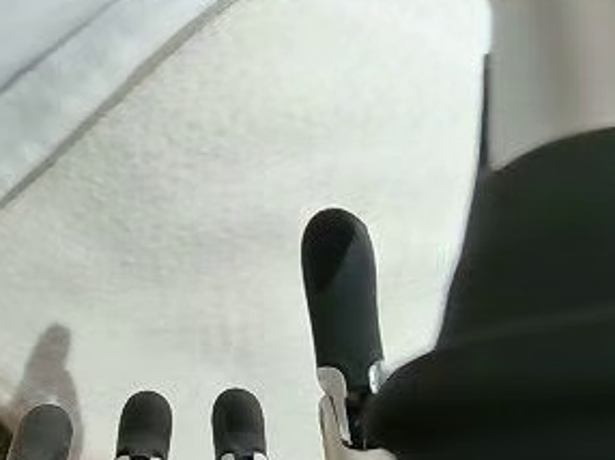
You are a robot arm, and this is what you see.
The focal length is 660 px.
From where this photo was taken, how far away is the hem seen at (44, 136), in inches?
12.8 inches.
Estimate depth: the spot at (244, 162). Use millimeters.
328 millimeters.
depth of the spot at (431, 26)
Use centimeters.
34.6 centimeters.
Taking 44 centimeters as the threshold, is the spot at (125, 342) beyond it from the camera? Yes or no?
No.
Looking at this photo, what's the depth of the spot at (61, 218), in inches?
13.2 inches.
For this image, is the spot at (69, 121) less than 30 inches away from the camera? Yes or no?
Yes.
